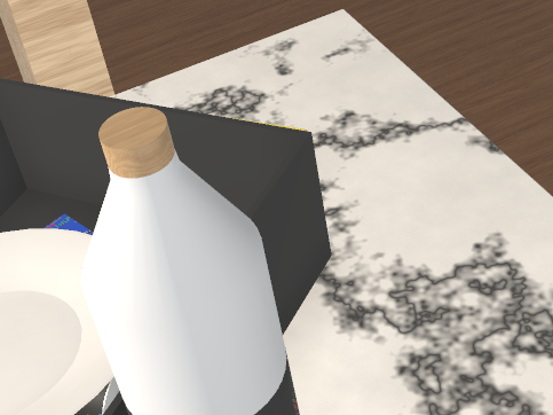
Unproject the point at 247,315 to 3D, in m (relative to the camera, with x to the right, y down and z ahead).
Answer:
(-0.013, 0.050, 0.500)

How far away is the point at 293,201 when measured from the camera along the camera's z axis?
75.7 centimetres

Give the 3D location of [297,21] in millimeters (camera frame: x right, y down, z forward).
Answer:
(54, -491, 2850)

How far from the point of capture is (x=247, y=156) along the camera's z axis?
2.627 feet

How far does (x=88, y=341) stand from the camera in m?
0.695

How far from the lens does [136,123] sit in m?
0.465

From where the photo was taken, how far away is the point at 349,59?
1.045 metres

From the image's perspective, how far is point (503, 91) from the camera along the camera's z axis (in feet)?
8.133

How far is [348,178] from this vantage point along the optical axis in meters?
0.908

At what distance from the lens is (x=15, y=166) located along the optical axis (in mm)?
939

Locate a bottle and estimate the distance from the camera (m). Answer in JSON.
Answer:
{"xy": [189, 318], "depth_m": 0.480}
